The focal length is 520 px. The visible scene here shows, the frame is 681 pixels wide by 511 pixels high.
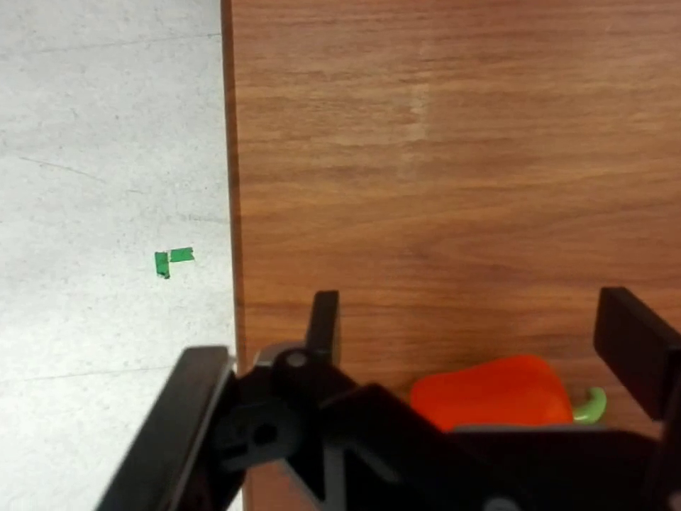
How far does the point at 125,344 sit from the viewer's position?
0.960 m

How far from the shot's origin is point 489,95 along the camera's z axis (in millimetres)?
212

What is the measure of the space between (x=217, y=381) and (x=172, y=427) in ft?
0.049

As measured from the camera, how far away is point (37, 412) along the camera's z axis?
38.30 inches

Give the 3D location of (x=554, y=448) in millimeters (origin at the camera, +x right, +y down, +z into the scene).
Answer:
(38, 34, 89)

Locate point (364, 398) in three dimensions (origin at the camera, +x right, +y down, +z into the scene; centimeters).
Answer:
(0.4, 2.6, 9.5)

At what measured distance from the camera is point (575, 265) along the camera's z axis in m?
0.211

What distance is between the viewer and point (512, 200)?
0.212 meters

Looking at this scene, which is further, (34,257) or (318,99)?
(34,257)

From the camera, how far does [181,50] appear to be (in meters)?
0.945

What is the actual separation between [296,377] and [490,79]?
0.519 feet

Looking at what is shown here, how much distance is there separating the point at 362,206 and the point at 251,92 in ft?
0.214

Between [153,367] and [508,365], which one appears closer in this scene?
[508,365]

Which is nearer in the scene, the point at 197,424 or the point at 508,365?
the point at 197,424

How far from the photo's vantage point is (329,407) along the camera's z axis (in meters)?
0.093

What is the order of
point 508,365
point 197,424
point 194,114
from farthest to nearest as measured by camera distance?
point 194,114, point 508,365, point 197,424

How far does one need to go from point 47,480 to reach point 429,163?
1.046 m

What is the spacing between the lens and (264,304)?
220 mm

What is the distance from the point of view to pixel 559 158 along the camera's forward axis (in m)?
0.210

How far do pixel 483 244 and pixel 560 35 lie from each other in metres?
0.092

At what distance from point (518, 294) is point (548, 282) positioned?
0.044ft

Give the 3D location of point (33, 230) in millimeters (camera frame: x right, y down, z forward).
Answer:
(-541, -45, 965)

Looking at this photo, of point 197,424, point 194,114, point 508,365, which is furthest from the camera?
point 194,114
